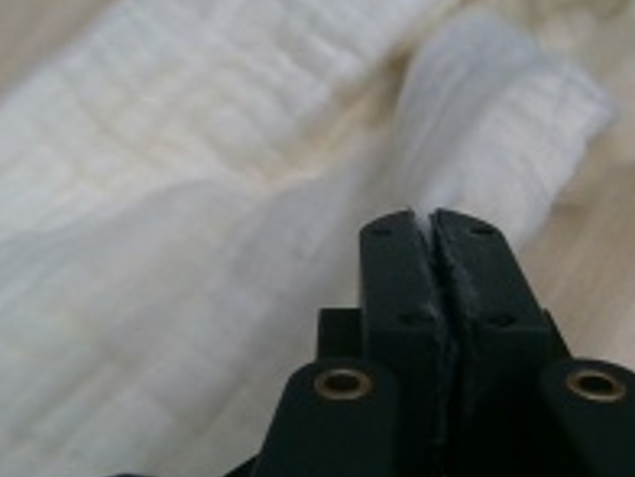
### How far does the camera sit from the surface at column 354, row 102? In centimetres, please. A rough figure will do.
18 centimetres

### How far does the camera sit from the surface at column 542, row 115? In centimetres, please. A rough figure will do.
14 centimetres

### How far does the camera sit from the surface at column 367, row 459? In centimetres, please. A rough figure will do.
6 centimetres

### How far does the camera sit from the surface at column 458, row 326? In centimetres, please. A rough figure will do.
8 centimetres

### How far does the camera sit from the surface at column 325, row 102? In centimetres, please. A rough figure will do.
18 centimetres

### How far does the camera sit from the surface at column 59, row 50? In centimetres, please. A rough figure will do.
21 centimetres

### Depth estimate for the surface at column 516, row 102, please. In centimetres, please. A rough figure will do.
14 centimetres

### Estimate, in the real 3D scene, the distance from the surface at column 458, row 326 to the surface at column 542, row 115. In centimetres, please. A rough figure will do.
7 centimetres

